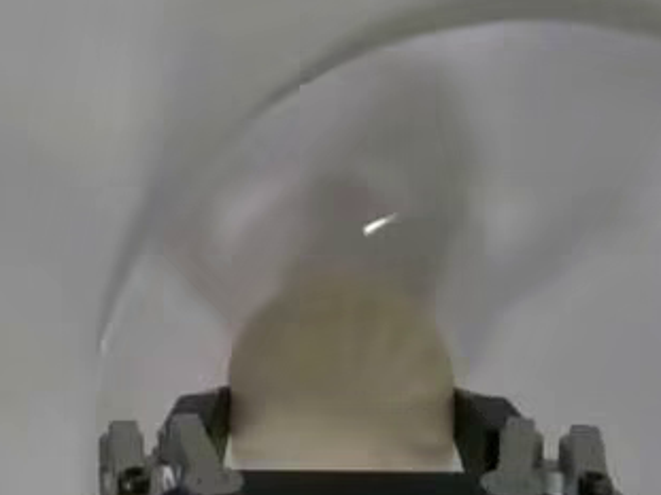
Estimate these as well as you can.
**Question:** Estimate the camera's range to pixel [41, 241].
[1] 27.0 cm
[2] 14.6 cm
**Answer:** [1]

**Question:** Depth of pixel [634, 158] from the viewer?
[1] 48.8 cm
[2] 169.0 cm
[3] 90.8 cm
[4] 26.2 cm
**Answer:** [4]

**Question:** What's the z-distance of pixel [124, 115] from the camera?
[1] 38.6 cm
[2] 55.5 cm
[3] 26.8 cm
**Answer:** [3]

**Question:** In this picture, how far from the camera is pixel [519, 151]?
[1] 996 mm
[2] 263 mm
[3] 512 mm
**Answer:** [2]

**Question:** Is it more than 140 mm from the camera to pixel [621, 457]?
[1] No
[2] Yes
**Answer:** [2]

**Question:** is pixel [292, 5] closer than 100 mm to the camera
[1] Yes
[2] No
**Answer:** [2]

